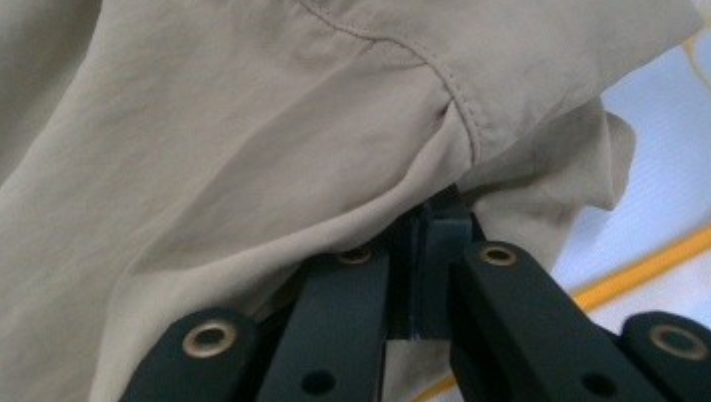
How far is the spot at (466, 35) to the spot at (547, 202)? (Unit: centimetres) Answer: Around 4.6 cm, point to point.
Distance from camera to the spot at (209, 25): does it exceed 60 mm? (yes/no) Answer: yes
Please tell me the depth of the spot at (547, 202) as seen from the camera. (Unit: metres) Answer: Roughly 0.101 m.
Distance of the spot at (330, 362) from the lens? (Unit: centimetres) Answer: Approximately 4.5 cm.
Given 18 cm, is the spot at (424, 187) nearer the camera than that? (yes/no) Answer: yes
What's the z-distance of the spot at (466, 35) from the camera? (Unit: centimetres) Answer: Looks like 7.7 cm.
